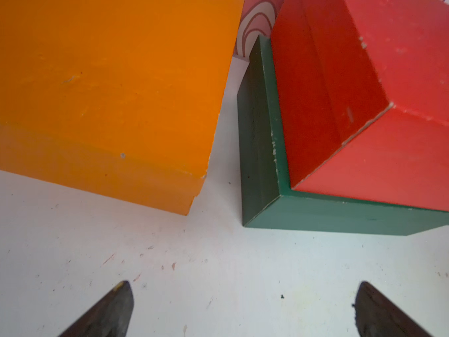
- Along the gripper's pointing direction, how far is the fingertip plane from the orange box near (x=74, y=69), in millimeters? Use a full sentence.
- In the gripper's forward direction, the gap from the tips to the orange box near (x=74, y=69) measures 162 mm.
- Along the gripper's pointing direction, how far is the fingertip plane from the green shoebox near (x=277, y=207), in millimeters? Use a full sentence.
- In the gripper's forward direction, the gap from the tips to the green shoebox near (x=277, y=207) measures 139 mm.
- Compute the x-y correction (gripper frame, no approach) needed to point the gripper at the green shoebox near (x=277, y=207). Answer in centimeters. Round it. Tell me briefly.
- Go 4 cm right and 6 cm down.
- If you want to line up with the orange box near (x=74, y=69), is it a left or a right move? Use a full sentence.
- In the photo, the orange box near (x=74, y=69) is found to the left of the gripper.
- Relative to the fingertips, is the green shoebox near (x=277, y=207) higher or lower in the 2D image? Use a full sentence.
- In the 2D image, the green shoebox near (x=277, y=207) appears higher than the fingertips.
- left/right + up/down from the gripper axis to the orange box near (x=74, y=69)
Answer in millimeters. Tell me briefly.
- You'd move 154 mm left and 71 mm up.
